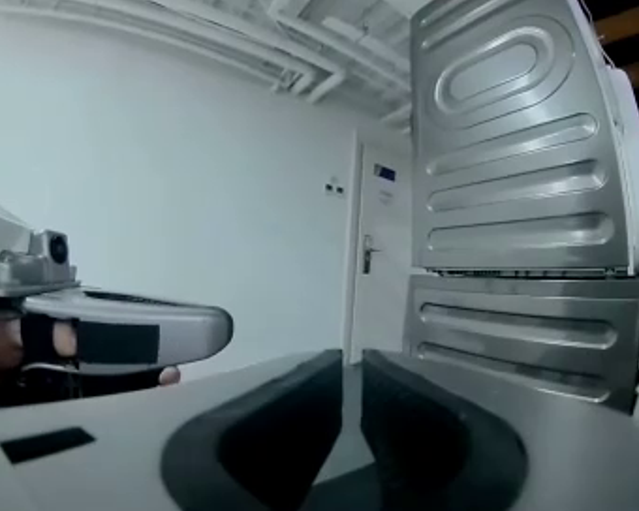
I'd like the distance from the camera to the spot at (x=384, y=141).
I'd say 2.49 metres.
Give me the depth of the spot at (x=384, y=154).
2.48 metres from the camera.
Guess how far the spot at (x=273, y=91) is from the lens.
Looks like 1.94 metres.
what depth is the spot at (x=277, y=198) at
Around 1.99 metres.
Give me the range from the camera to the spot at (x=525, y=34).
Around 0.40 metres.
